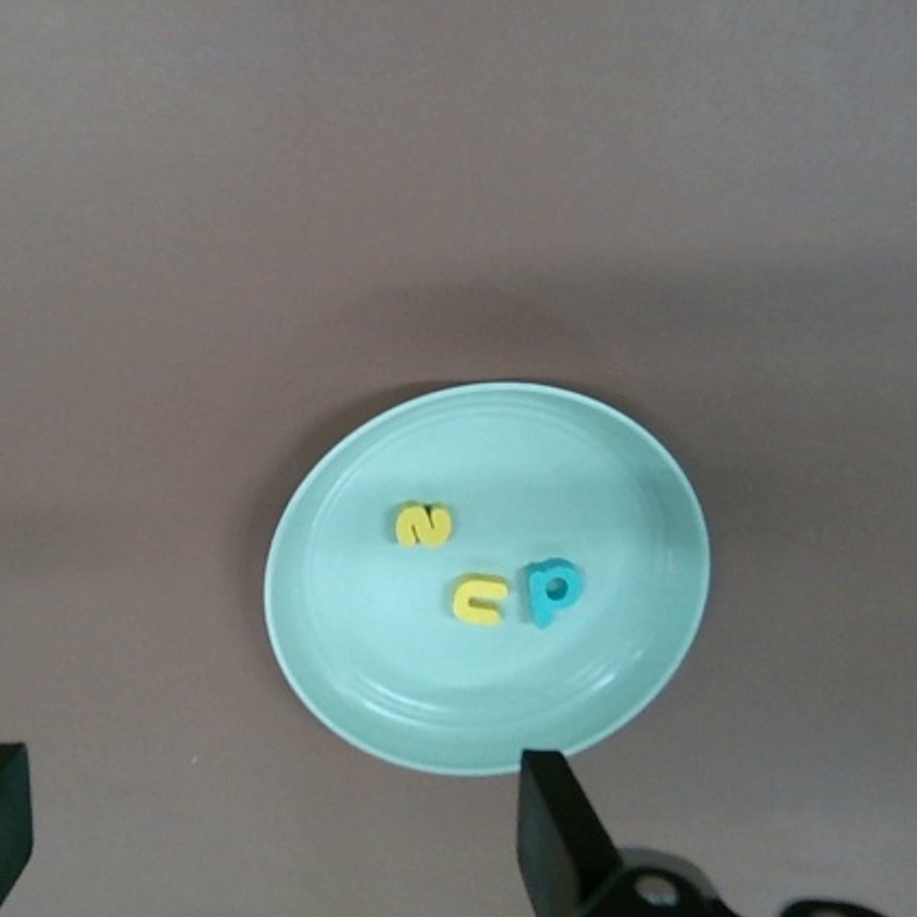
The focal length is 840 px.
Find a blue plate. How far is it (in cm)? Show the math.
Position in the image: (539, 472)
Opposite edges: (272, 644), (701, 510)
Size in the image = √((701 - 272)² + (644 - 510)²) = 449 px
Actual size ≈ 19.8 cm
Depth = focal length · actual size / size in the image = 840 · 19.8 / 449 = 37.0 cm
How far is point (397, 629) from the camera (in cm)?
40.0
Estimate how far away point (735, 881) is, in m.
0.462
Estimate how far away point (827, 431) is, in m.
0.371
